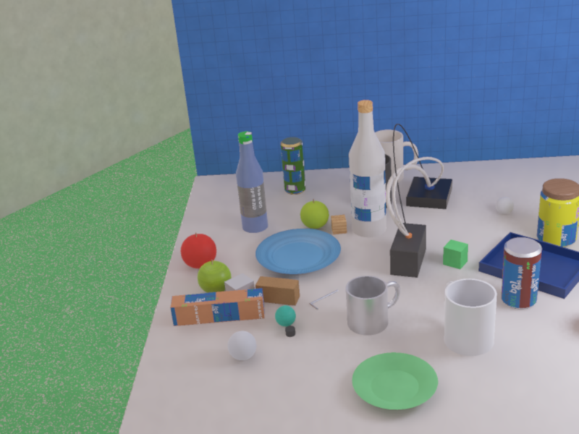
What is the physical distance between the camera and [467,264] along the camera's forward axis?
166.3 centimetres

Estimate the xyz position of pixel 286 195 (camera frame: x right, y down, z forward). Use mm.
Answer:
(-8, -52, 1986)

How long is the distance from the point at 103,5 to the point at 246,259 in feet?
8.01

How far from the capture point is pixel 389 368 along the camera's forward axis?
139.2 centimetres

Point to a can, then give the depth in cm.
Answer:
(293, 166), 194.4 cm

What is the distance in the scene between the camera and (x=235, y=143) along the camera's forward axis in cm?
215.5

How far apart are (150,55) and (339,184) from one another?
2348 millimetres

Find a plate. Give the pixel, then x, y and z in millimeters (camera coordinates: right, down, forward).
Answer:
(297, 251), at (18, 74, 1750)

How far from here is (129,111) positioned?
408.2 centimetres

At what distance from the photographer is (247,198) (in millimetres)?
1797

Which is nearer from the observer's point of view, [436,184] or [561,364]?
[561,364]

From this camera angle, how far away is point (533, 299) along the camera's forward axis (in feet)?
4.95

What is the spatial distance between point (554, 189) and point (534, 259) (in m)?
0.25

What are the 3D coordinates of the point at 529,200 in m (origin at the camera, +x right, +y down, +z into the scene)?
(0.554, -0.039, 1.875)

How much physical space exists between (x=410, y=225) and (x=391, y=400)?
18.56 inches

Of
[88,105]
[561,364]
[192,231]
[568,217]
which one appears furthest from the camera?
[88,105]

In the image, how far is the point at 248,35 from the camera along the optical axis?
2009 mm

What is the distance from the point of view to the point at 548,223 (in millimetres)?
1669
